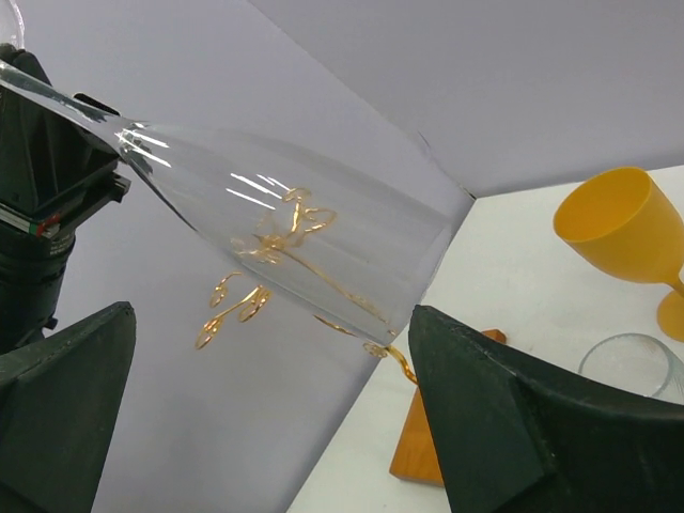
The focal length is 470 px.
Query: The yellow goblet at <606, 205>: how far in front of the fingers, along the direction the hand points, in inches? Format: JSON
Result: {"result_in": 8.9}
Query: From the jaws, how far left or right is the yellow goblet at <606, 205>, in inches? Format: JSON Positive means right.
Result: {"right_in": 12.0}
